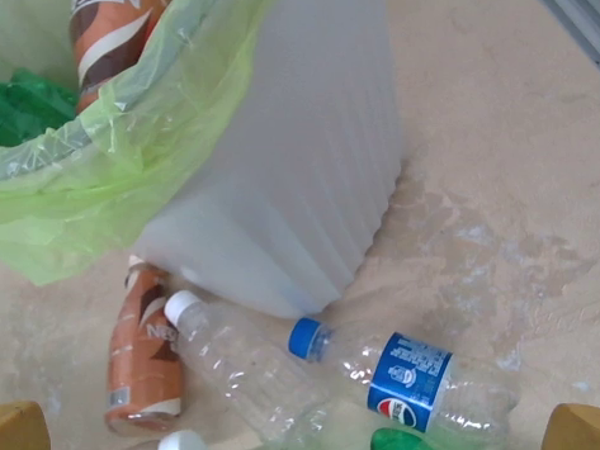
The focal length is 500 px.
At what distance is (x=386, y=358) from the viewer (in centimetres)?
33.0

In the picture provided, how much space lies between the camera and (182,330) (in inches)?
16.09

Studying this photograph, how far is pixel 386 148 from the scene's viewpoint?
1.183 feet

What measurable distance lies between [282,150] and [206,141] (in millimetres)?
67

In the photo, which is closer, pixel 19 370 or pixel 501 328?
pixel 501 328

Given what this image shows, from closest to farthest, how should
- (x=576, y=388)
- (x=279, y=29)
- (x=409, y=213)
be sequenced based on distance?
1. (x=279, y=29)
2. (x=576, y=388)
3. (x=409, y=213)

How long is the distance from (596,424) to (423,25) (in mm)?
488

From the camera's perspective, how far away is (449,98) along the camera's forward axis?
0.461m

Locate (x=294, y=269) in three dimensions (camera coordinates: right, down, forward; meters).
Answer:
(-0.003, 0.027, 0.307)

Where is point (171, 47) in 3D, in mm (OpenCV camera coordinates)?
(-36, -50, 143)

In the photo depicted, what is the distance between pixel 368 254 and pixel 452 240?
6.9cm

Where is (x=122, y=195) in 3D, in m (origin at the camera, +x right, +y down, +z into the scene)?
(-0.054, -0.009, 0.151)

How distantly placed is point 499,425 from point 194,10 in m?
0.286

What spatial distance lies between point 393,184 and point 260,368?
183 millimetres

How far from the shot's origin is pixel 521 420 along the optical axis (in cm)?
33.7

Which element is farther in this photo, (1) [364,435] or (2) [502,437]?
(1) [364,435]

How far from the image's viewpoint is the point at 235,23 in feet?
0.516

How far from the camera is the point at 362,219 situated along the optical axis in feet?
1.181

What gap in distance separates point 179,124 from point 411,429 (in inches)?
10.86

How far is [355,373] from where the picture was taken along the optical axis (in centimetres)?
34.2

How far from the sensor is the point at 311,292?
0.349 m

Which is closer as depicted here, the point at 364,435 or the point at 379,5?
the point at 379,5

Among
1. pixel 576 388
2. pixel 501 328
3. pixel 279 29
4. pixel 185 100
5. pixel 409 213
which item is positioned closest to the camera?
pixel 185 100
